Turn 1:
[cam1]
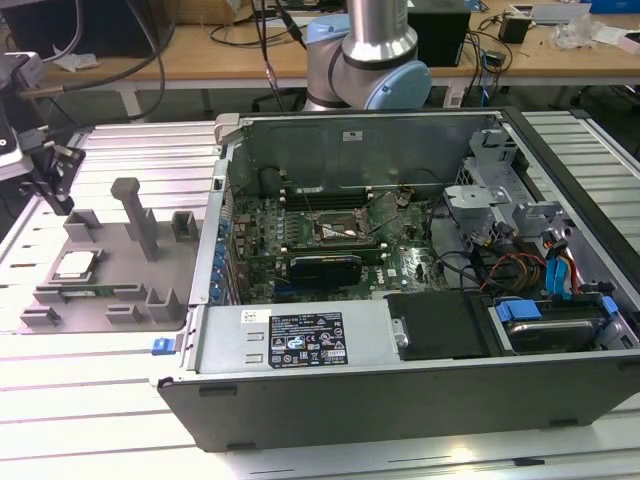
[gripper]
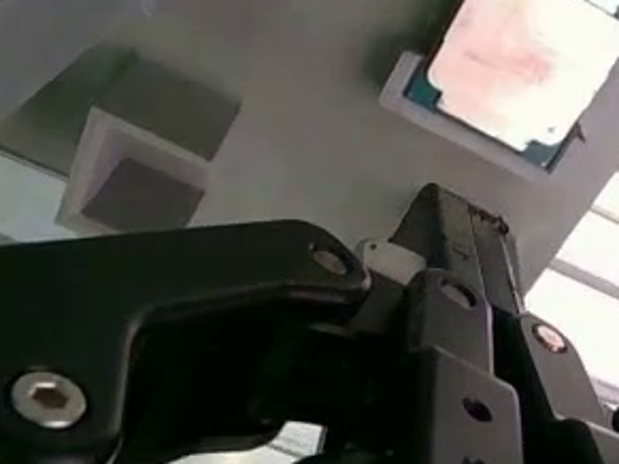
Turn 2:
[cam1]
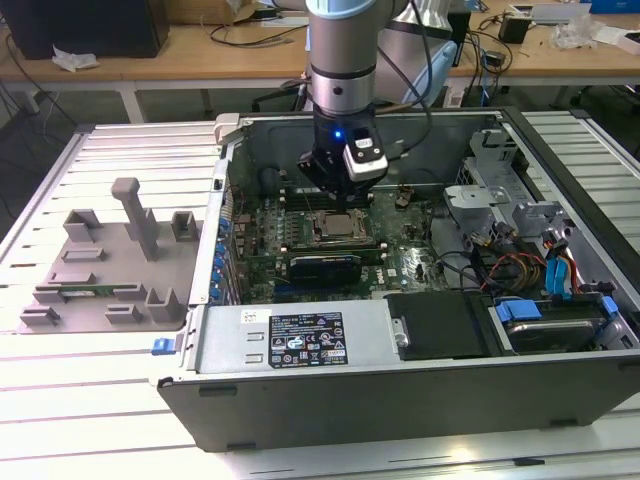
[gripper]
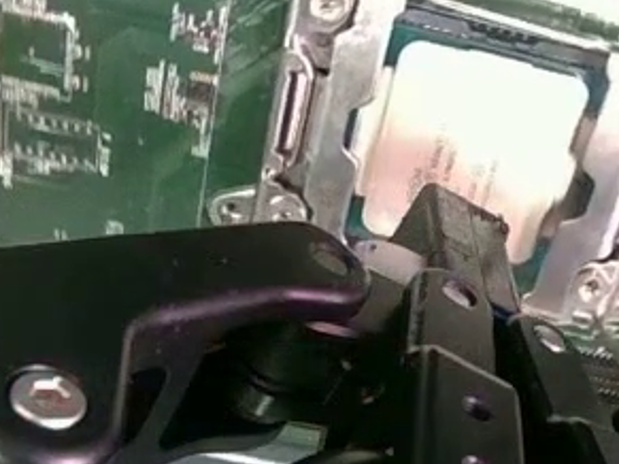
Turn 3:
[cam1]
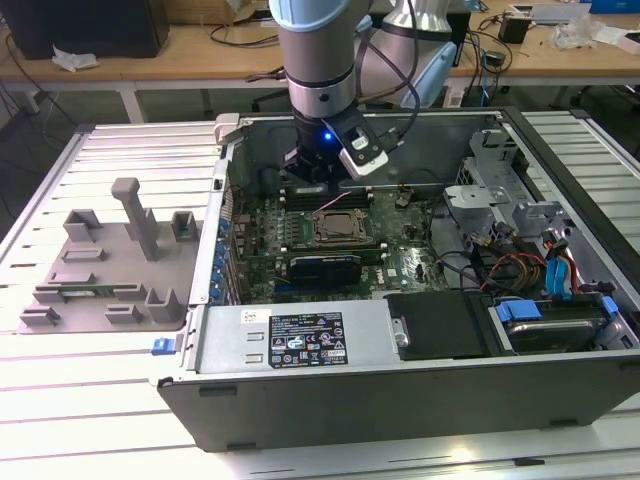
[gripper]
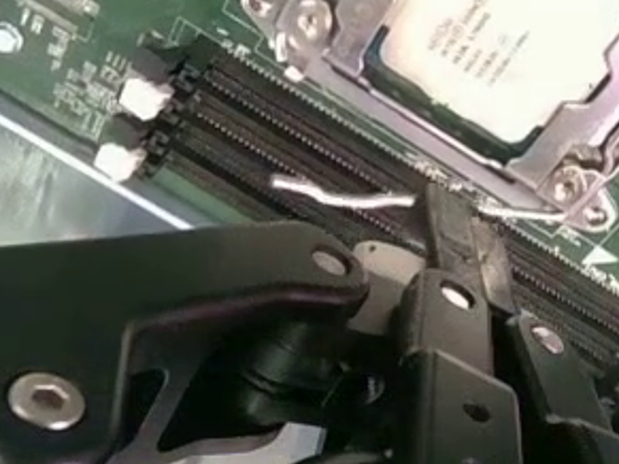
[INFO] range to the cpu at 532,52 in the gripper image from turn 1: 219 mm
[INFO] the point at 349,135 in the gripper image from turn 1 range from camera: 254 mm
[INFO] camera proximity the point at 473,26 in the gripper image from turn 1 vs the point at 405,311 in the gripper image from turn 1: The point at 405,311 in the gripper image from turn 1
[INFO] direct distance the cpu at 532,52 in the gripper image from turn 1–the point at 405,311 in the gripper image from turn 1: 125 mm
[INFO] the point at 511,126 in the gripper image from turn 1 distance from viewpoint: 231 mm
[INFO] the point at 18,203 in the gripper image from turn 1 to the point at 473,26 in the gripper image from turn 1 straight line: 161 mm
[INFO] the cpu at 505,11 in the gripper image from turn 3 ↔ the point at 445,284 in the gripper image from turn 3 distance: 77 mm
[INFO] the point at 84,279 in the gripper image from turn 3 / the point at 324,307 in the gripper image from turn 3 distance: 33 mm
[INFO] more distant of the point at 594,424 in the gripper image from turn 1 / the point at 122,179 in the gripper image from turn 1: The point at 122,179 in the gripper image from turn 1
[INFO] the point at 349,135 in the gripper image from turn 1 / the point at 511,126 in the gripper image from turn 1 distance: 49 mm
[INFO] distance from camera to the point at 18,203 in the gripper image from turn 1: 288 mm
